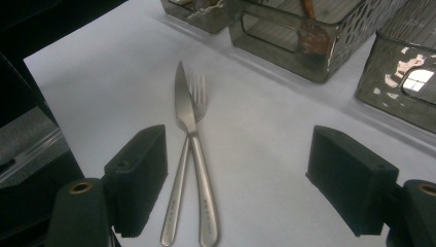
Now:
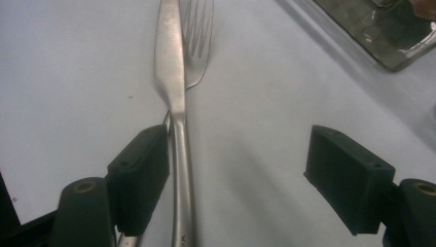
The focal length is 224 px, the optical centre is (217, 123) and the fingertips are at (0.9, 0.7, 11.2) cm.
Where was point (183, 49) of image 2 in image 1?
[191, 99]
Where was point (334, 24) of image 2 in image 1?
[279, 67]
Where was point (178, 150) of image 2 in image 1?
[195, 154]
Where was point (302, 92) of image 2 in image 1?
[268, 107]
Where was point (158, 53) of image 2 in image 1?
[177, 104]
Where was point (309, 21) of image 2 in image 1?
[264, 69]
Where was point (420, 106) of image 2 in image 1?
[344, 98]
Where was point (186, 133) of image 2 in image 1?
[199, 144]
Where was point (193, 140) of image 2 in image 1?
[204, 148]
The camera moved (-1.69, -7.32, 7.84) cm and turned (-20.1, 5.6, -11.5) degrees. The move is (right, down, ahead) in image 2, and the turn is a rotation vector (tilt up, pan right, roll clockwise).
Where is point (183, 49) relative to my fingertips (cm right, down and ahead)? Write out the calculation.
In image 1: (191, 99)
Lens distortion: small
With the camera's turn undone = (191, 99) rotated by (20.1, -5.6, 11.5) degrees = (179, 4)
Shift in y = 4 - 49 = -45 px
Pixels from centre = 4 - 123 = -119 px
Depth = (focal length * move down - pixels from centre * move ahead) / shift = (224 * (-7.32) - (-119) * 7.84) / (-45) = (-1639.68 - (-932.96)) / (-45) = -706.72 / (-45) = 15.7 cm
Right of the camera = (x - centre x) * depth / focal length = (183 - 217) * 15.7 / 224 = -2.4 cm
Down from the camera = (y - centre y) * depth / focal length = (49 - 123) * 15.7 / 224 = -5.2 cm
From the fingertips = (right, down, depth) - fingertips = (-2.4, -5.2, 15.7) - (0.9, 0.7, 11.2) = (-3.3, -5.9, 4.5) cm
Would the fingertips close on that exact spot? no
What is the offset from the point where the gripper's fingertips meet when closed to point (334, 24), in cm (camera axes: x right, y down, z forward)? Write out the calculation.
In image 1: (279, 67)
Lens distortion: small
With the camera's turn undone = (279, 67) rotated by (20.1, -5.6, 11.5) degrees = (283, -11)
Shift in x = 283 - 334 = -51 px
Pixels from centre = 283 - 217 = 66 px
Depth = (focal length * move right - pixels from centre * move ahead) / shift = (224 * (-1.69) - 66 * 7.84) / (-51) = (-378.56 - 517.44) / (-51) = -896 / (-51) = 17.6 cm
Right of the camera ≈ 9.3 cm
Down from the camera ≈ -7.9 cm
From the fingertips = (right, down, depth) - fingertips = (9.3, -7.9, 17.6) - (0.9, 0.7, 11.2) = (8.4, -8.6, 6.4) cm
Would the fingertips close on that exact spot? no
